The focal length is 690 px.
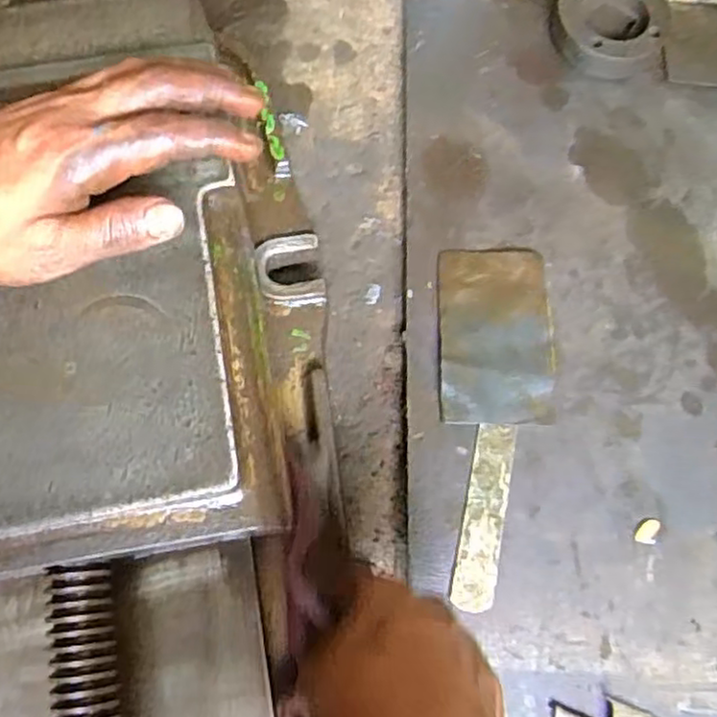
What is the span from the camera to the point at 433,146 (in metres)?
0.48

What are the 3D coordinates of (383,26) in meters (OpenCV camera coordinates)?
(0.019, -0.252, 0.526)

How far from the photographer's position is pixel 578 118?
1.640ft

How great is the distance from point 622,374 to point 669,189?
0.14 meters

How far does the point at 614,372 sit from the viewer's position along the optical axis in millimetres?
446

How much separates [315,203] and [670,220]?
0.25m

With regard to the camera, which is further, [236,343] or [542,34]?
[542,34]

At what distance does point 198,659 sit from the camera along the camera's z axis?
12.90 inches

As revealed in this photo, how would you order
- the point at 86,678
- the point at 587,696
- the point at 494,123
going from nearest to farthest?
the point at 86,678 < the point at 587,696 < the point at 494,123

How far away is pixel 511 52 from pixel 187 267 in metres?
0.32

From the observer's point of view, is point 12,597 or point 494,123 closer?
point 12,597

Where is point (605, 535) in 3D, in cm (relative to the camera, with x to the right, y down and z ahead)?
(14.7, 10.5, 41.6)

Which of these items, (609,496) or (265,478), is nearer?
(265,478)

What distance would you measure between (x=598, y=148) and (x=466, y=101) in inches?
3.90

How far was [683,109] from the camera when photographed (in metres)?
0.51

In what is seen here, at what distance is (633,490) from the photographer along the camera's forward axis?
0.42m

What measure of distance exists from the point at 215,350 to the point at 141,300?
43mm

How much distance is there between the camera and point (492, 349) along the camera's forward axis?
437 millimetres

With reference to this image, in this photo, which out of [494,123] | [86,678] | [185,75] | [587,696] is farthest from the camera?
[494,123]

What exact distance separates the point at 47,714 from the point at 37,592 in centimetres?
5.4

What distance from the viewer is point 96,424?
0.991 feet

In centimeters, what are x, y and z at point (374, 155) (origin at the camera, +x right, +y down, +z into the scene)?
(1.2, -14.4, 49.3)

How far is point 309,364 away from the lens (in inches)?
16.67
